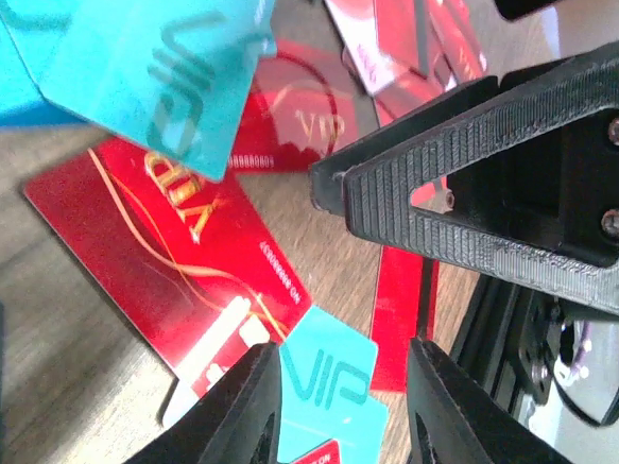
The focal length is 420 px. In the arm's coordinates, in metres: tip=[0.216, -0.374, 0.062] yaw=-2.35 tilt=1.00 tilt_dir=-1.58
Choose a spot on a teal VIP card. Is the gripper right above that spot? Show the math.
Teal VIP card: pixel (329, 380)
Where the gripper would land: (218, 348)
Gap right in the image ≈ 0.052 m
Gap up in the image ≈ -0.017 m
Image right, in the arm's axes = (cos(yaw), sin(yaw)) = (cos(-2.35), sin(-2.35)) = (-0.703, -0.711)
Image up, in the arm's axes = (-sin(yaw), cos(yaw)) = (0.711, -0.703)
Move = gap right × image right + gap up × image up = 0.052 × (-0.703, -0.711) + (-0.017) × (0.711, -0.703) = (-0.049, -0.025) m
Target = tip + move = (0.216, -0.374) + (-0.049, -0.025) = (0.167, -0.399) m
Distance to move = √((-0.049)² + (-0.025)²) = 0.055 m
Lined up (within 0.02 m)? 0.055 ≥ 0.02, so no
